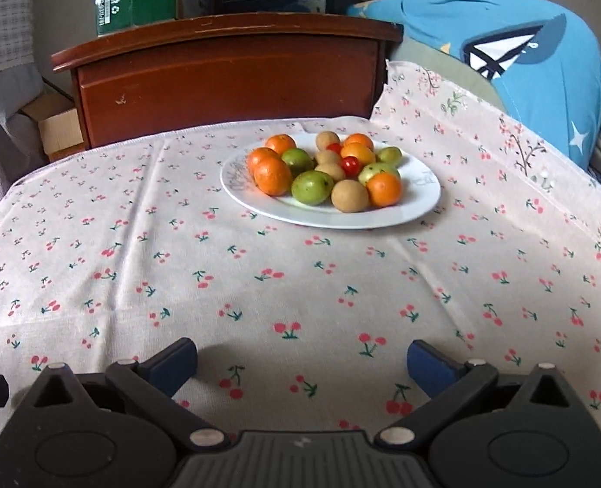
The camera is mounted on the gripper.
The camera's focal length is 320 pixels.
The white plate seen at [423, 191] is how far from the camera?
(a) 27.0 cm (b) 85.3 cm (c) 151.5 cm (d) 48.0 cm
=> a
The cherry-print tablecloth seen at [306, 278] is how far from the camera?
(a) 5.4 cm (b) 8.3 cm (c) 12.7 cm (d) 19.5 cm
=> d
The spot at pixel [487, 283] is how far from the camera?
(a) 80.8 cm (b) 39.3 cm (c) 19.1 cm
=> c
The spot at pixel [487, 276] is how far from the camera?
(a) 39.0 cm (b) 19.7 cm (c) 27.7 cm (d) 54.8 cm
=> b
The spot at pixel [67, 86] is how far from the camera?
(a) 61.1 cm (b) 121.1 cm
=> a
The spot at pixel [116, 305] is how far from the camera?
(a) 17.4 cm (b) 8.9 cm
=> a
If I'm looking through this camera, how far away is the spot at pixel [130, 63]?
(a) 68.3 cm (b) 47.9 cm (c) 33.5 cm (d) 97.4 cm
=> c
the depth at the spot at pixel [178, 226]?
(a) 24.2 cm (b) 13.4 cm (c) 43.7 cm
=> a
